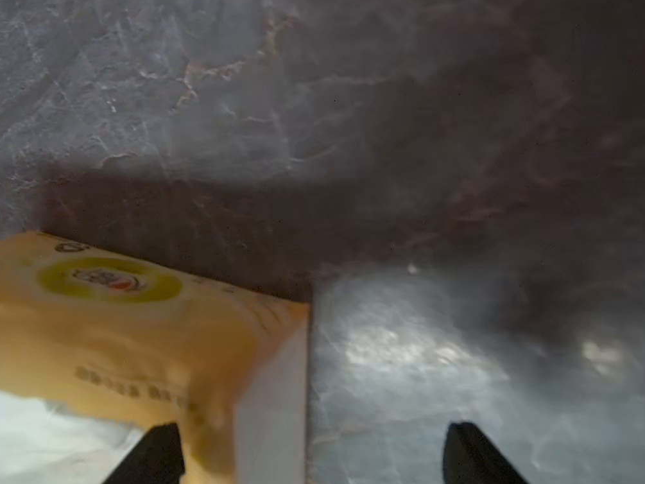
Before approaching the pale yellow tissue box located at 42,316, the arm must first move 7.1 centimeters left and 1.3 centimeters up.
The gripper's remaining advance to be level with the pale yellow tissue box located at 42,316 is 2.7 centimeters.
